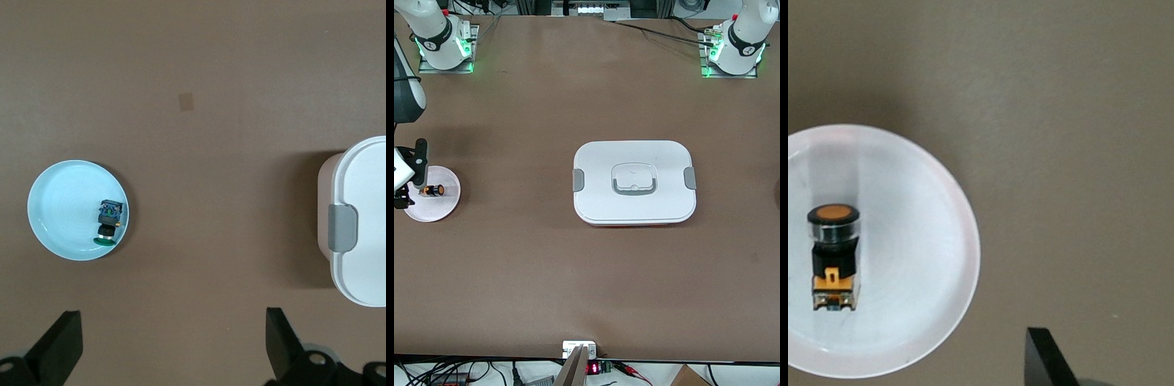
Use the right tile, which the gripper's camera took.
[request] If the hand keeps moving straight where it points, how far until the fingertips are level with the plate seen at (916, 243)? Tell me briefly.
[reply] 6.2 inches more.
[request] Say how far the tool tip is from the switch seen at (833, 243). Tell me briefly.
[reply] About 5.2 inches straight-line.
